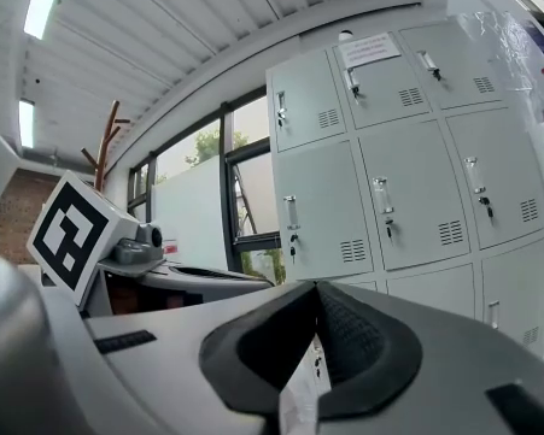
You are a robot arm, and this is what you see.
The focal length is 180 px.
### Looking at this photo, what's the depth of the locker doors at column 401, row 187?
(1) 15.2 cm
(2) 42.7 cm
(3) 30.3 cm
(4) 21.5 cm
2

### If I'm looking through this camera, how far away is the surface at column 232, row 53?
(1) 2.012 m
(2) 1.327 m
2

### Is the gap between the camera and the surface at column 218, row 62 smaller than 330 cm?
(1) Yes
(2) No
1

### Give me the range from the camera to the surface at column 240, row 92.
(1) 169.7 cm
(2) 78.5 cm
1

